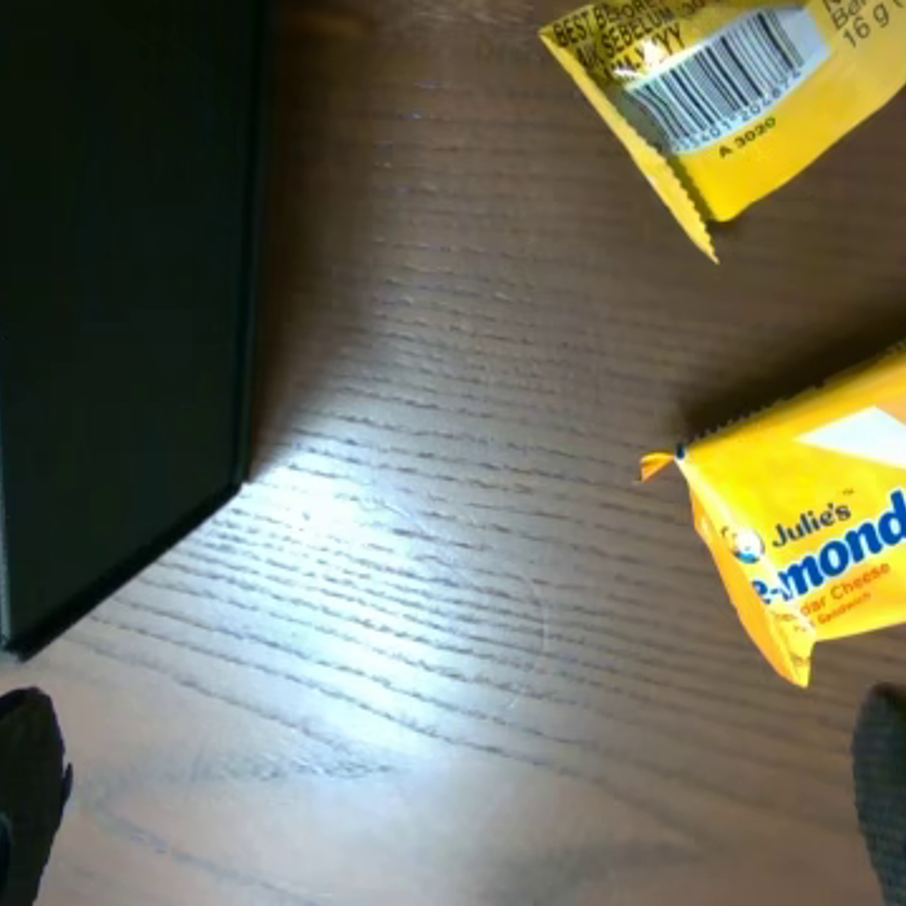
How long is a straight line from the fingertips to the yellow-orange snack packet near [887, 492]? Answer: The gap between the jaw tips and the yellow-orange snack packet near [887, 492] is about 10.0 cm.
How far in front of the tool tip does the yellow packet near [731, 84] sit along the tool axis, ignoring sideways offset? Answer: For the fingertips to be even with the yellow packet near [731, 84], the arm must advance 6.6 cm.
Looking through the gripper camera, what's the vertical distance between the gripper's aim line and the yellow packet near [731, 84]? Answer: In the wrist camera image, the vertical offset of the yellow packet near [731, 84] from the gripper's pointing line is 7.0 cm up.
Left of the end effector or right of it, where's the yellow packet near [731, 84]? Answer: To reach the yellow packet near [731, 84], the hand has to go right.
